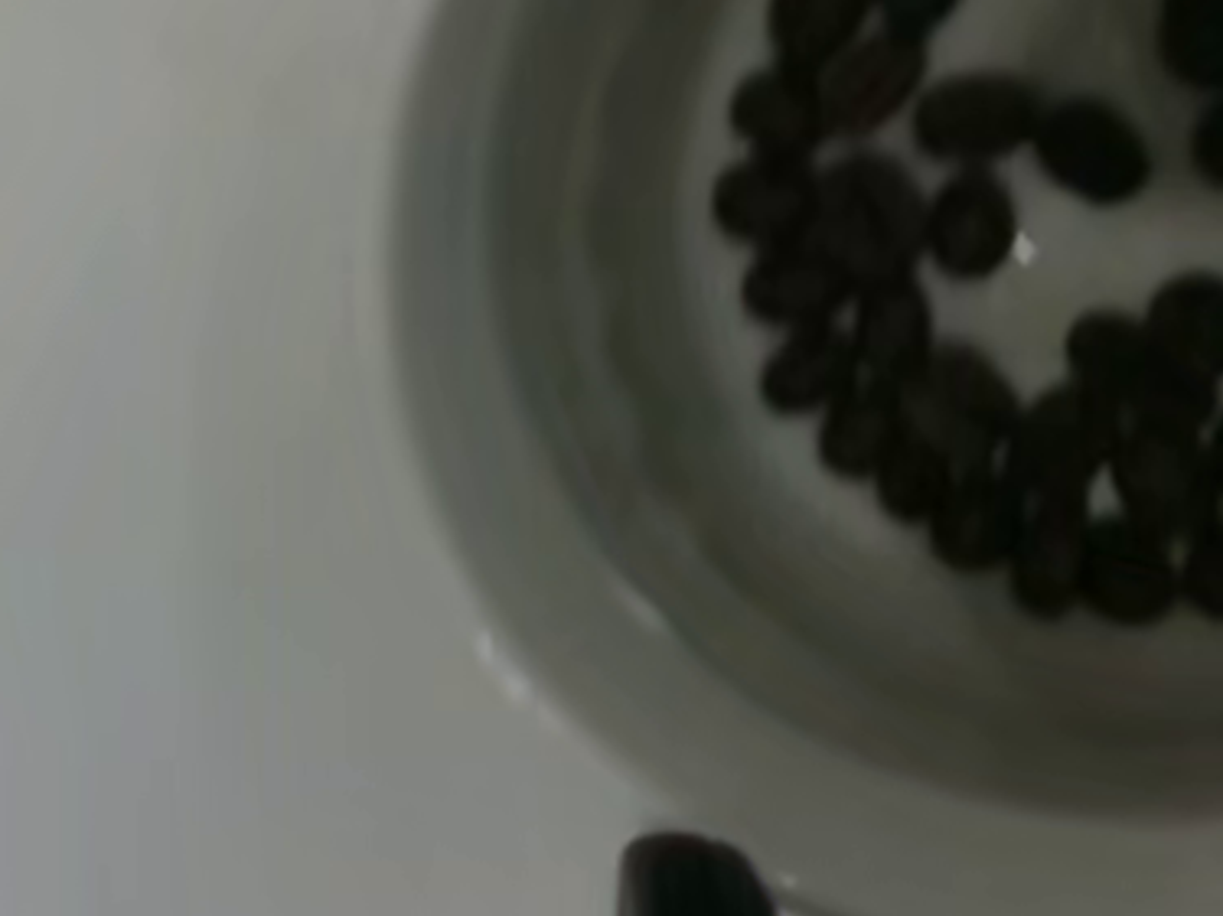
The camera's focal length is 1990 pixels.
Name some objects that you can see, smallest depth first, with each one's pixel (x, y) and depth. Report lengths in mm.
- dark coffee bean: [1084, 145], 193 mm
- dark coffee bean: [973, 115], 197 mm
- dark coffee bean: [973, 220], 199 mm
- dark coffee bean: [1130, 578], 199 mm
- dark coffee bean: [872, 79], 201 mm
- dark coffee bean: [856, 435], 208 mm
- dark coffee bean: [813, 366], 208 mm

